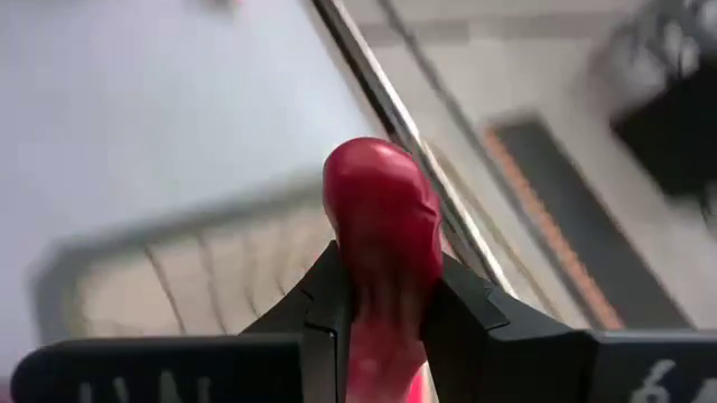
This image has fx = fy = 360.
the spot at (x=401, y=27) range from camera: 1.95 meters
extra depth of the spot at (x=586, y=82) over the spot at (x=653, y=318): 0.73 meters
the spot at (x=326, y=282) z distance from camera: 0.08 meters
